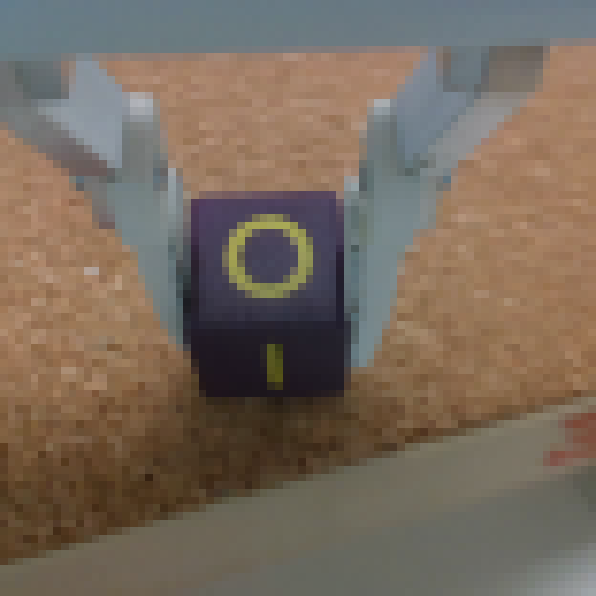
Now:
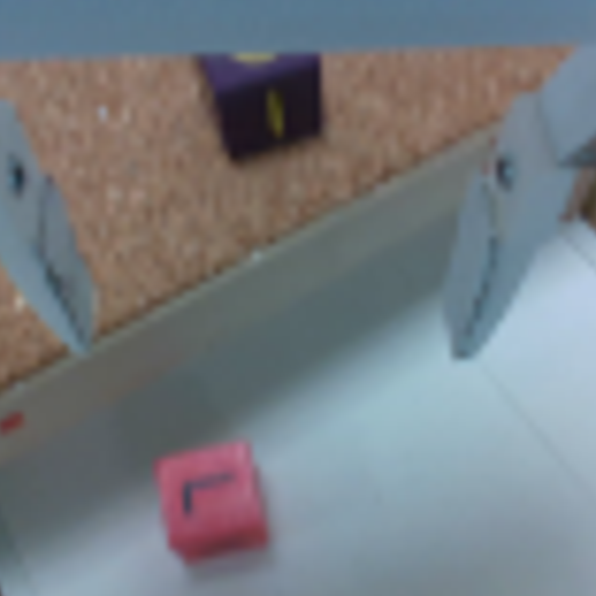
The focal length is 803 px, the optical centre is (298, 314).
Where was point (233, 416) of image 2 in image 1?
out of view
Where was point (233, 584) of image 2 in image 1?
out of view
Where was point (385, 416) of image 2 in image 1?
out of view
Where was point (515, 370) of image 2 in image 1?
out of view
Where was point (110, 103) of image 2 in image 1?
[104, 264]
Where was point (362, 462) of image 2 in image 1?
out of view
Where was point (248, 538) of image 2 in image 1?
out of view
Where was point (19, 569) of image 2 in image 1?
out of view
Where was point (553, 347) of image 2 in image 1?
out of view
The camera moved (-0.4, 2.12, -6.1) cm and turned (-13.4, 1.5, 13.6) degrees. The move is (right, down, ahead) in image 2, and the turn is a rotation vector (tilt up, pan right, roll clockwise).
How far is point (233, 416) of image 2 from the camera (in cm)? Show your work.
In image 1: out of view, so can't triangulate
Estimated depth ≈ 34.3 cm
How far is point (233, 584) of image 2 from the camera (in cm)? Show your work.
In image 1: out of view, so can't triangulate
Estimated depth ≈ 31.2 cm
